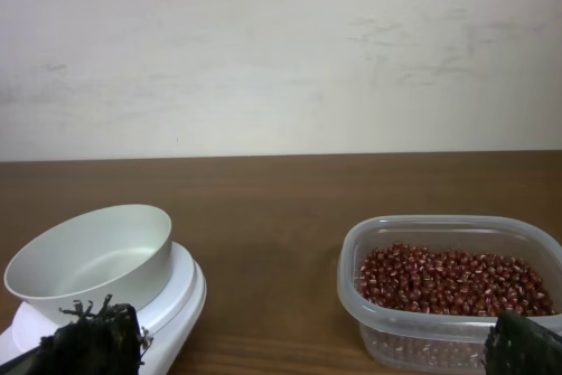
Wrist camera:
Cropping away the half of the image without the part of the scale @ [169, 315], which half would be kept, left or right?
Left.
If the arm reached for the image centre instead of the bowl @ [100, 255], which way would it need to shift to reach the bowl @ [100, 255], left or right?
Left.
Which thirds line could the scale @ [169, 315] reach without crossing the centre of the frame: left or right?
Left.
